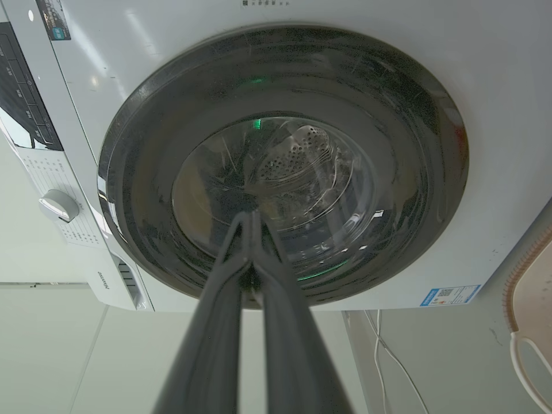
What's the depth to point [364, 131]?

approx. 346 mm

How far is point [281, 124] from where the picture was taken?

approx. 347 mm

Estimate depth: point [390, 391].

approx. 1126 mm

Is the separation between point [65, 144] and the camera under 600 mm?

yes

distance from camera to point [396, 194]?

approx. 411 mm

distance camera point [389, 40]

approx. 313 mm

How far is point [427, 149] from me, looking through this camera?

approx. 356 mm

